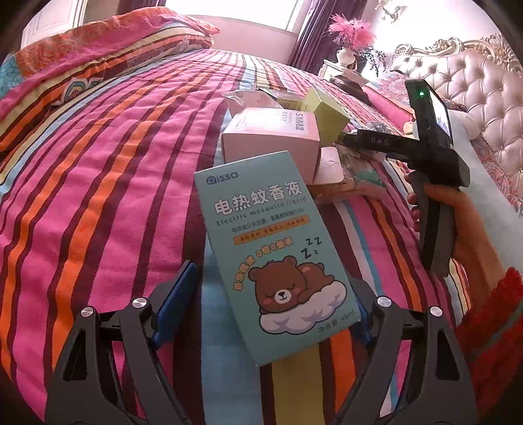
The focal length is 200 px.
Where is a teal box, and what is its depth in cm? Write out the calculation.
Location: (273, 258)
Endpoints: (220, 273), (327, 230)
Size in the image = sqrt((327 - 220)^2 + (273 - 230)^2) = 115 px
Real size: about 4.8 cm
Distance from the camera = focal length * real size / size in the image = 200 * 4.8 / 115 = 8.3 cm
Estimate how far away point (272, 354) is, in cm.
6.4
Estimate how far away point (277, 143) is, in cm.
14.4
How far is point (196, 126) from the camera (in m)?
0.206
